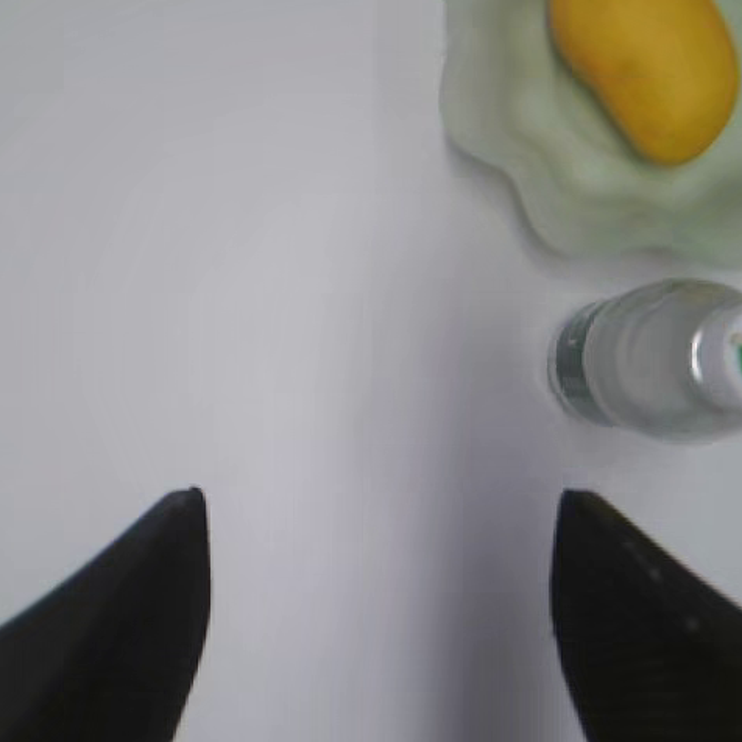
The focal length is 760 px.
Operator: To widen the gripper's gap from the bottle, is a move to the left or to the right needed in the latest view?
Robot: Left.
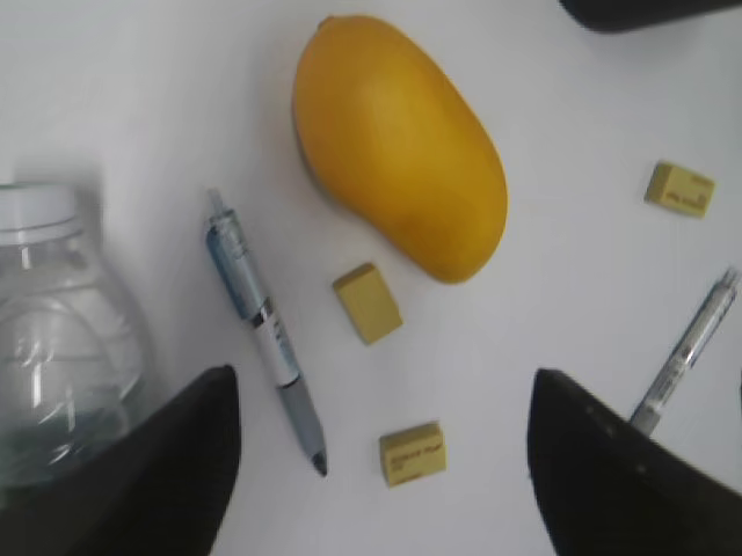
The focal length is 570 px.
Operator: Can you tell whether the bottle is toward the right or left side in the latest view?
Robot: Left.
